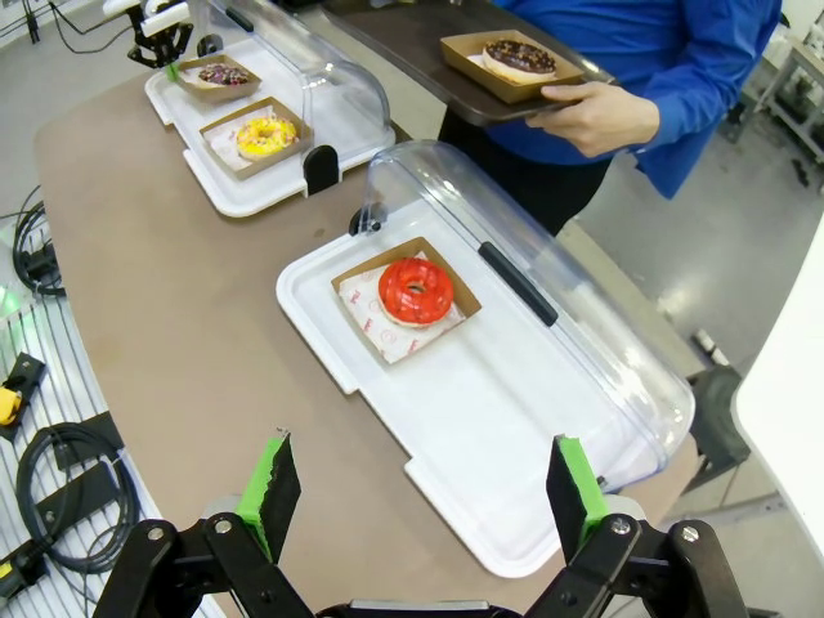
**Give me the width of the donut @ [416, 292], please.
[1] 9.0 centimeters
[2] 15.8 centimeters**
[1] 9.0 centimeters

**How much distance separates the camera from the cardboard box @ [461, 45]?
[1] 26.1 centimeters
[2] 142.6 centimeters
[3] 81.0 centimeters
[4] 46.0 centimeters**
[4] 46.0 centimeters

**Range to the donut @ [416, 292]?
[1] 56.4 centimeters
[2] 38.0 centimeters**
[1] 56.4 centimeters

